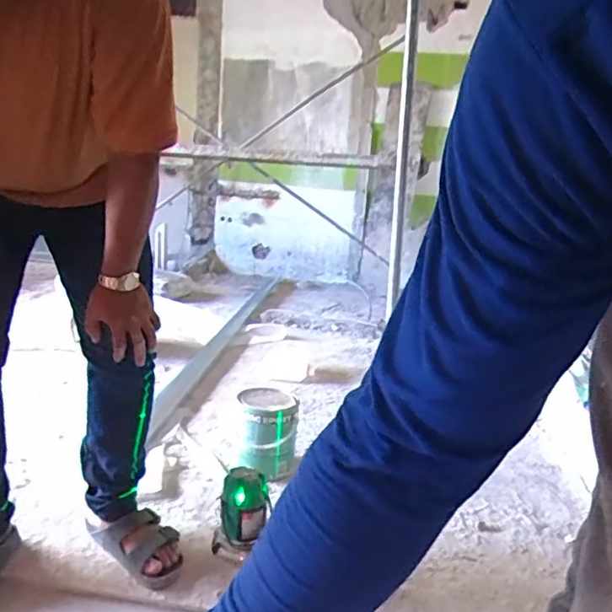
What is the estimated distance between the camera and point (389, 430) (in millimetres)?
331

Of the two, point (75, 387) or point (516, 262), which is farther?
point (75, 387)

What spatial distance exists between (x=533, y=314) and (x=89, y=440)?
1.01 m

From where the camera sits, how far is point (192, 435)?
1.63 metres

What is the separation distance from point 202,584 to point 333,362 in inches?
56.10

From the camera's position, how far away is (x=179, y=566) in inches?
41.86

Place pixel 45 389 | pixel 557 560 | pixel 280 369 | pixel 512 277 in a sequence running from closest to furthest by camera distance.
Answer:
1. pixel 512 277
2. pixel 557 560
3. pixel 45 389
4. pixel 280 369

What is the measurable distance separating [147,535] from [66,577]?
156 mm

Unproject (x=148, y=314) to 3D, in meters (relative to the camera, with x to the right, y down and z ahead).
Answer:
(-0.284, 0.016, 1.014)

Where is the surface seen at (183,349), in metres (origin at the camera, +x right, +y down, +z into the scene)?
(-0.539, 0.191, 2.465)

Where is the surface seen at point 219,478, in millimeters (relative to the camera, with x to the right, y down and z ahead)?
(-216, 430, 1400)

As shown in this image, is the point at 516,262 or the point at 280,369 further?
the point at 280,369

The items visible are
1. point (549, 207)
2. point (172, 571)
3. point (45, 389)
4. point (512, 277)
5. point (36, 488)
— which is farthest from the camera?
point (45, 389)

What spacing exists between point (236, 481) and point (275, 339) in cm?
160.4

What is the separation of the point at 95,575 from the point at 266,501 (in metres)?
0.34

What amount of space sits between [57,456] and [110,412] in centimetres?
55.5

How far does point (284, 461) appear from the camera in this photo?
1.39m

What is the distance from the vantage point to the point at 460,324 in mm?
280

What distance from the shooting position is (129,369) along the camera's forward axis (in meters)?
1.02

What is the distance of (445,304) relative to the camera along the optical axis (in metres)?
0.28

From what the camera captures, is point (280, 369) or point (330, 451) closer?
point (330, 451)

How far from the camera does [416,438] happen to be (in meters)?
0.32

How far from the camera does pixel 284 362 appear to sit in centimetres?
233.4
